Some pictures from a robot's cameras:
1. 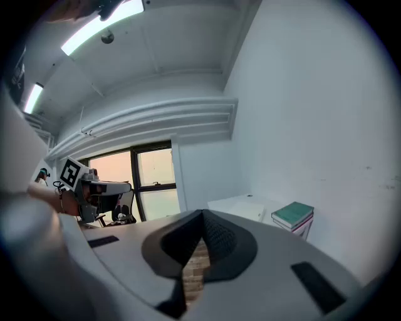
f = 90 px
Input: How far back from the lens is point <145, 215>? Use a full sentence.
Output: Relative to the camera, point <145, 215> sits at a depth of 5.8 feet.
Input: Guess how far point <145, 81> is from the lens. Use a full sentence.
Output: Along the camera's viewing axis, point <145, 81> is 5.0 feet out.
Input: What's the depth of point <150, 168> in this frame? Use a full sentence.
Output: From where the picture was taken, point <150, 168> is about 6.1 feet away.
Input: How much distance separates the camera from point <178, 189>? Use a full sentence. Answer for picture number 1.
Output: The range from the camera to point <178, 189> is 5.1 feet.
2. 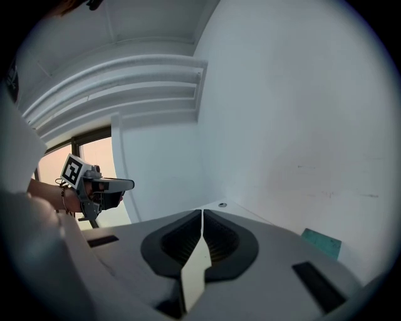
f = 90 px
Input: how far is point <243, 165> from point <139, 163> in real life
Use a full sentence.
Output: Point <243, 165> lies at a distance from point <139, 163> of about 3.5 feet.
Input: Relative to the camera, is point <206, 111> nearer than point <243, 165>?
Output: No.
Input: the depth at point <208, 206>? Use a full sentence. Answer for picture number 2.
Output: The camera sees point <208, 206> at a depth of 2.3 feet.
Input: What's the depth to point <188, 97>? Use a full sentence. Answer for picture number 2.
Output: Point <188, 97> appears at a camera distance of 3.8 feet.
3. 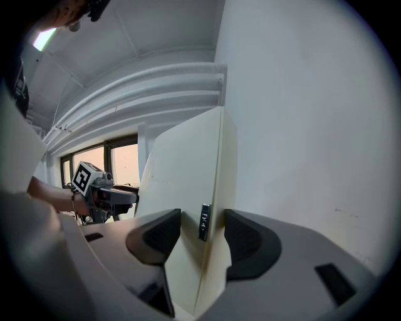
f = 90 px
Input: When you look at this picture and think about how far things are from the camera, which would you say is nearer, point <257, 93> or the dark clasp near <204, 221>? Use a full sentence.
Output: Looking at point <257, 93> and the dark clasp near <204, 221>, the camera sits closer to the dark clasp near <204, 221>.
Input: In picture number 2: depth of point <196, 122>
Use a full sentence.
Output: The camera sees point <196, 122> at a depth of 3.9 feet.
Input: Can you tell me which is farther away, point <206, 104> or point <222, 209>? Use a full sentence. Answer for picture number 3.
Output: Of the two, point <206, 104> and point <222, 209>, the farther is point <206, 104>.
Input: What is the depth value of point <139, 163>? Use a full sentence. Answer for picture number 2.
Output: Seen from the camera, point <139, 163> lies at a depth of 3.2 feet.
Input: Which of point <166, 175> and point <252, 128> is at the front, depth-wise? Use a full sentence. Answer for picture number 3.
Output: In the comparison between point <166, 175> and point <252, 128>, the closer to the camera is point <166, 175>.
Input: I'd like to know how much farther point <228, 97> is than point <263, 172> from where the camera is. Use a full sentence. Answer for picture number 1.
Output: The front-to-back separation from point <263, 172> back to point <228, 97> is 0.8 feet.
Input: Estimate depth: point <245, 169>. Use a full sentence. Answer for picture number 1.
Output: The range from the camera to point <245, 169> is 4.3 feet.
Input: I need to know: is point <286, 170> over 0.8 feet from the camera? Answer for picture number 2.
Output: Yes.
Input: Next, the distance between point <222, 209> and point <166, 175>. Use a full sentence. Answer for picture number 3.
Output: The distance separating point <222, 209> and point <166, 175> is roughly 0.3 feet.
